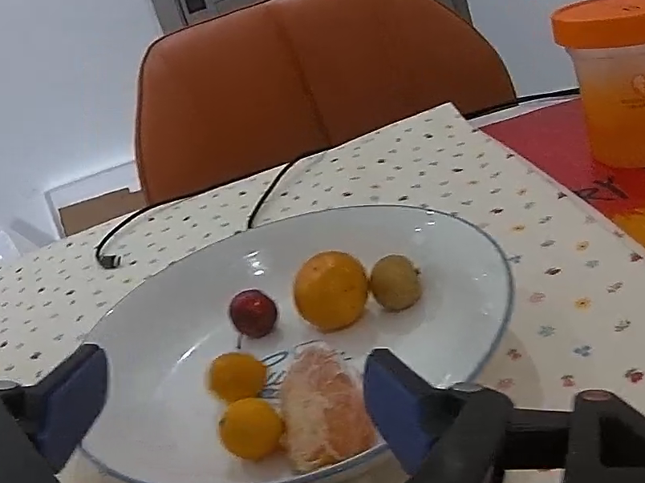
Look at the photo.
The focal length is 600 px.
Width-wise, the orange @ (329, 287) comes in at 4cm.
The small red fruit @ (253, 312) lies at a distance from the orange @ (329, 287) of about 4cm.
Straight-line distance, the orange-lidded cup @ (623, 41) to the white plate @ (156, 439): 35cm.
